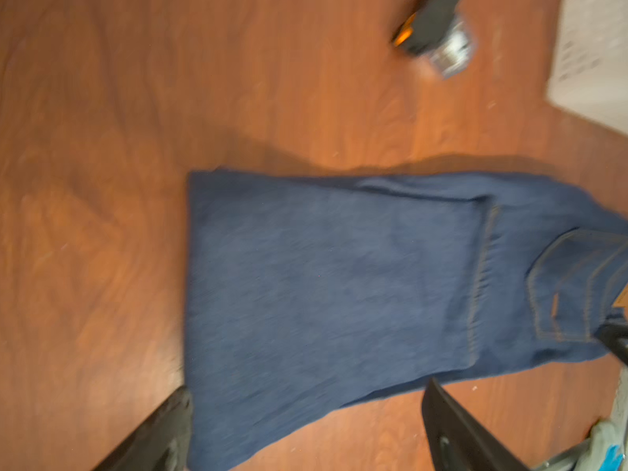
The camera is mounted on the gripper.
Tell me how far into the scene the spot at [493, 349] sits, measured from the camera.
Roughly 13.4 inches
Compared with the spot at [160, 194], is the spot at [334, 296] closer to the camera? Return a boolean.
False
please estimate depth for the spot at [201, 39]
Roughly 6.9 inches
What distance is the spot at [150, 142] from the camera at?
Roughly 6.6 inches
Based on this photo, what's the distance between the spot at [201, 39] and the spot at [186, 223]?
Roughly 4.5 inches
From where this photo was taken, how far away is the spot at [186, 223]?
Roughly 7.2 inches
